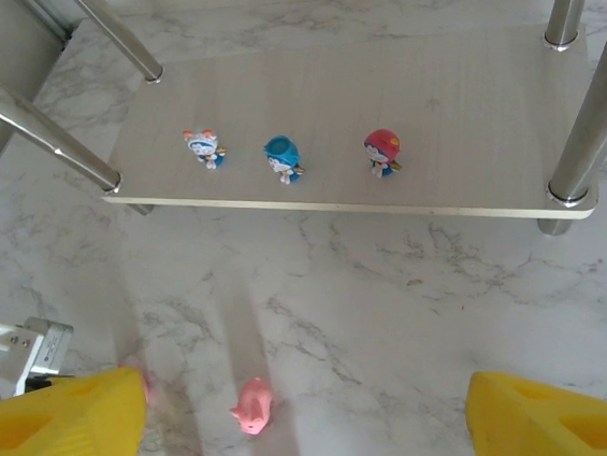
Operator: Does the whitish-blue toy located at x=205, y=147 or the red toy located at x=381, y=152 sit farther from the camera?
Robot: whitish-blue toy
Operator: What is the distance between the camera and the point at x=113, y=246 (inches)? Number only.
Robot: 21.1
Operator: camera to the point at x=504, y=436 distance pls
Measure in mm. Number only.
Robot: 77
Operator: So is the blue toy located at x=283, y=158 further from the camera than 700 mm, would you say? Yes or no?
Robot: No.
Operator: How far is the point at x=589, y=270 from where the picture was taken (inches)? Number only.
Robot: 14.2
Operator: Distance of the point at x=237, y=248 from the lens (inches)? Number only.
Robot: 18.8
